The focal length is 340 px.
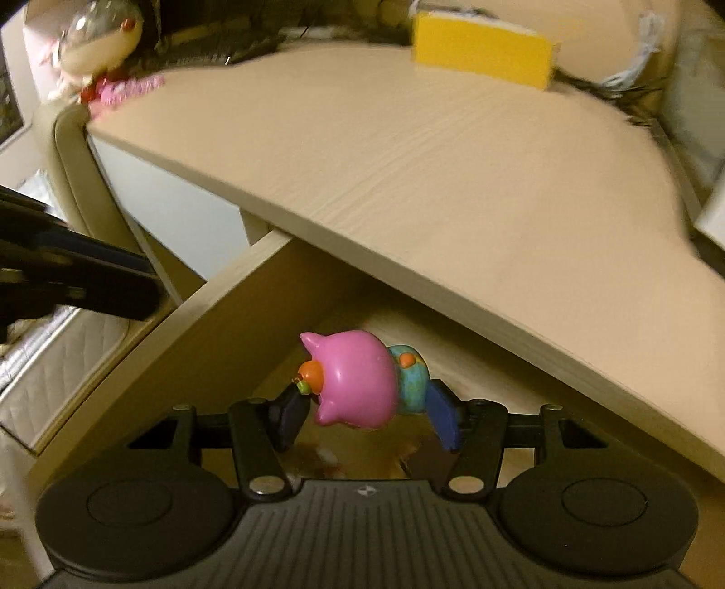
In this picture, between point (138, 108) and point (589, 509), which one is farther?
point (138, 108)

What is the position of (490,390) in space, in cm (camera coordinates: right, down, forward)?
(9.5, 6.7, 24.1)

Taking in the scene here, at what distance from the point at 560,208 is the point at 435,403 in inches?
6.38

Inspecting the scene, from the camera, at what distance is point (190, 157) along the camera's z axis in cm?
24.0

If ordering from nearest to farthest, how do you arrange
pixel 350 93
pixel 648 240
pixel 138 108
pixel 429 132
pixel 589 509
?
pixel 589 509 → pixel 648 240 → pixel 429 132 → pixel 350 93 → pixel 138 108

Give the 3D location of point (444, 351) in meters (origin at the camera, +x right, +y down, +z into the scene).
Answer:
(0.062, 0.038, 0.263)

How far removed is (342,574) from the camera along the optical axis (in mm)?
37

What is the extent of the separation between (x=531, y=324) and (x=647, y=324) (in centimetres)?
7.6

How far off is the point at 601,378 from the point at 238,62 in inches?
29.70

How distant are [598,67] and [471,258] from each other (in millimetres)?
587

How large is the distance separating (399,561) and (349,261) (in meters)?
0.152

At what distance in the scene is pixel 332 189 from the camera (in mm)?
195

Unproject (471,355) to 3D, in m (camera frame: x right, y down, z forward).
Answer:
(0.083, 0.042, 0.260)

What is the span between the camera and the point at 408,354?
0.130 meters

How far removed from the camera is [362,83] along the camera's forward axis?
36.2 cm

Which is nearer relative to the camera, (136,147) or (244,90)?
(136,147)

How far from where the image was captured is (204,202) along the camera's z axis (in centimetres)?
24.7

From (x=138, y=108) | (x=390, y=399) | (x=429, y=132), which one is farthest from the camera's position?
(x=138, y=108)

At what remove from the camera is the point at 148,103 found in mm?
409

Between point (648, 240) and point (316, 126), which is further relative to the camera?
point (316, 126)

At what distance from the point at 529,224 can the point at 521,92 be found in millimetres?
337

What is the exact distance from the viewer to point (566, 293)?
0.143 metres

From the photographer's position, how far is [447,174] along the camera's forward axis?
208mm
